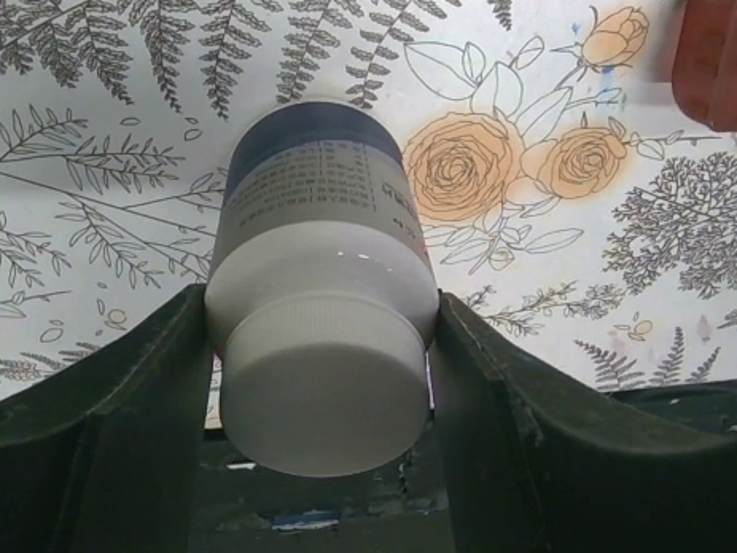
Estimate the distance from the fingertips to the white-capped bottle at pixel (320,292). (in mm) Distance is 33 millimetres.
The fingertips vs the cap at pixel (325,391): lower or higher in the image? In the image, the fingertips appear higher than the cap at pixel (325,391).
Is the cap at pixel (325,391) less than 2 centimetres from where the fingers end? Nope.
